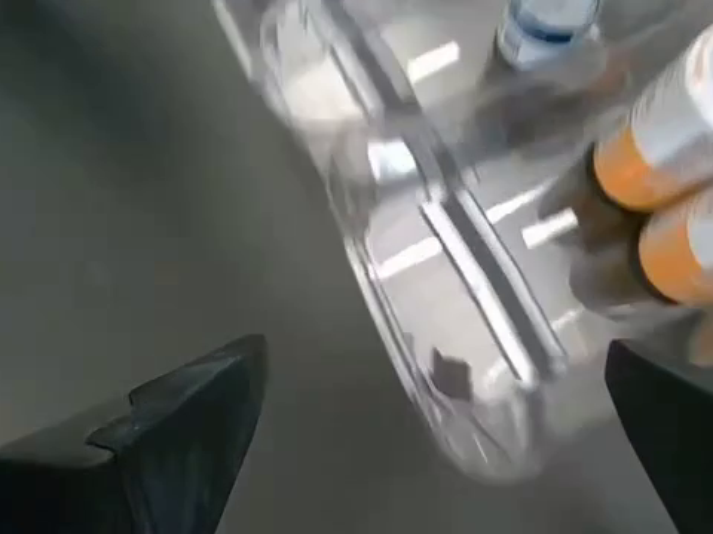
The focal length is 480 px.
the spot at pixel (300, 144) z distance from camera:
34 centimeters.
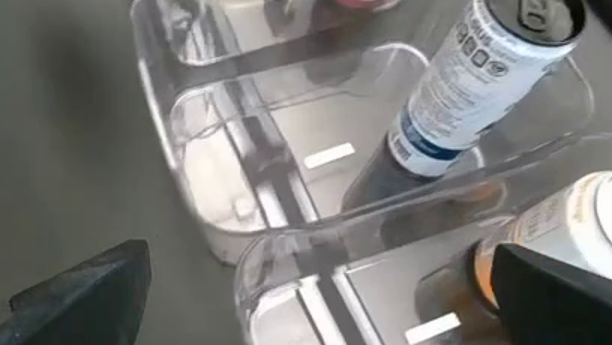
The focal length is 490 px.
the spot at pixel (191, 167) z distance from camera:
36 centimeters.
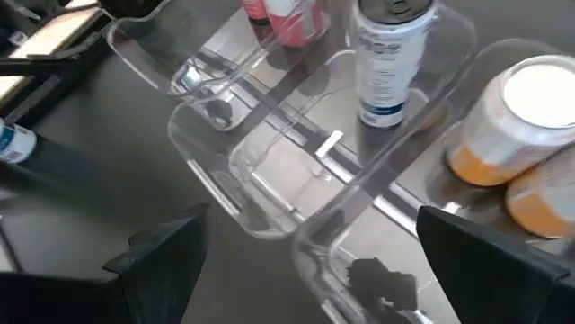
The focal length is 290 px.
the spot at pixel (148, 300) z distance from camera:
7 centimeters.
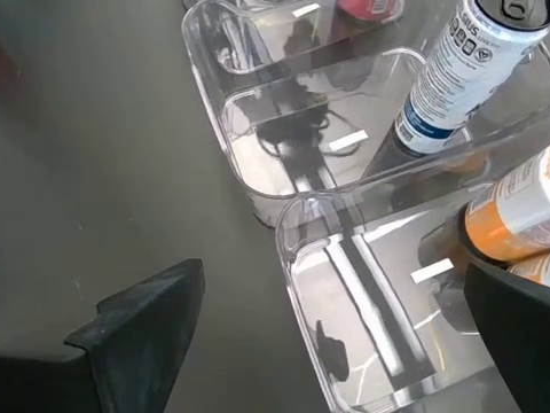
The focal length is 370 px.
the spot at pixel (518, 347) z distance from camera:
8 centimeters.
